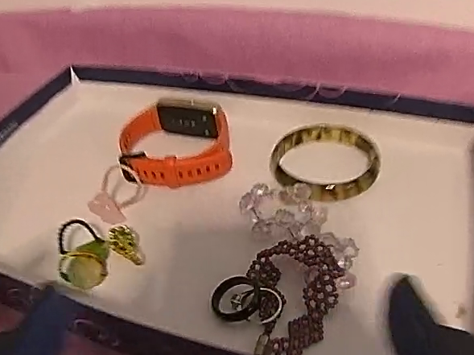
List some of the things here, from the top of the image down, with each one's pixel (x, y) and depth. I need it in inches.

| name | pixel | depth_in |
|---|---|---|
| orange smart watch | [175, 117] | 12.3 |
| green patterned bangle | [341, 134] | 11.5 |
| clear crystal bracelet | [274, 215] | 9.7 |

